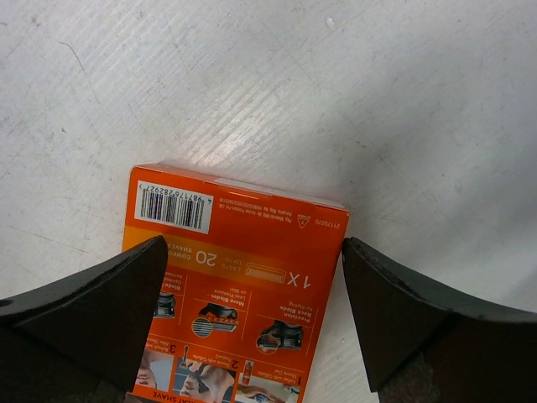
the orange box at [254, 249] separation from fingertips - 0.4 centimeters.
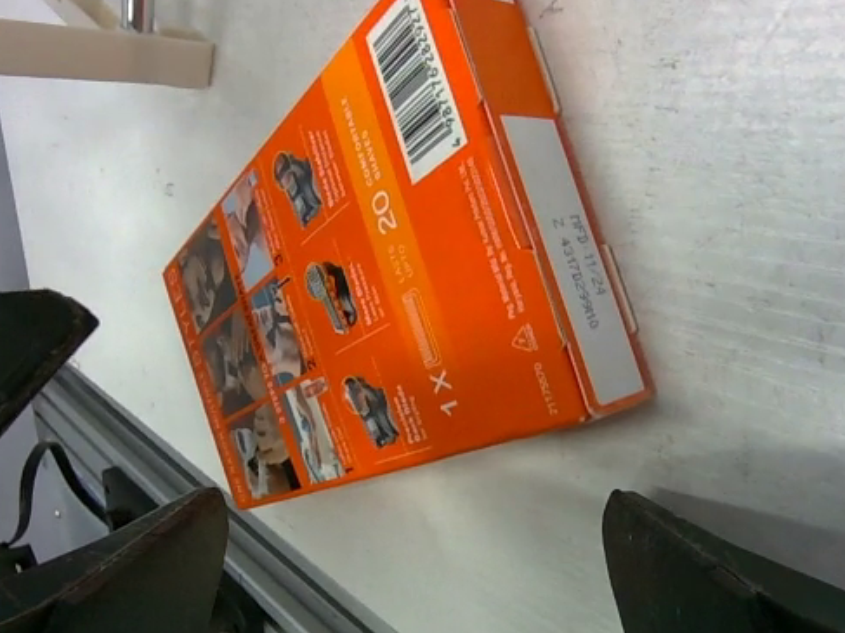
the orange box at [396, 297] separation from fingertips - 4.6 centimeters.
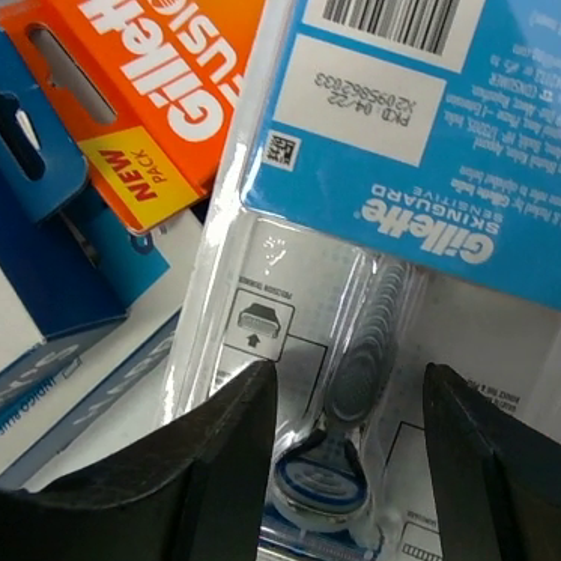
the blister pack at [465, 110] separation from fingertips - 6.9 centimeters.
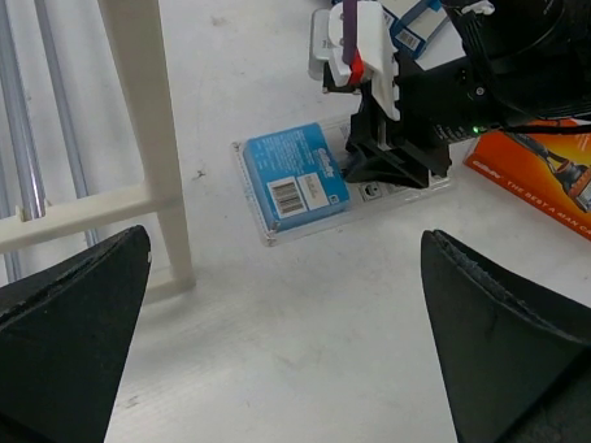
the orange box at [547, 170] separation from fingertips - 40.9 centimeters.
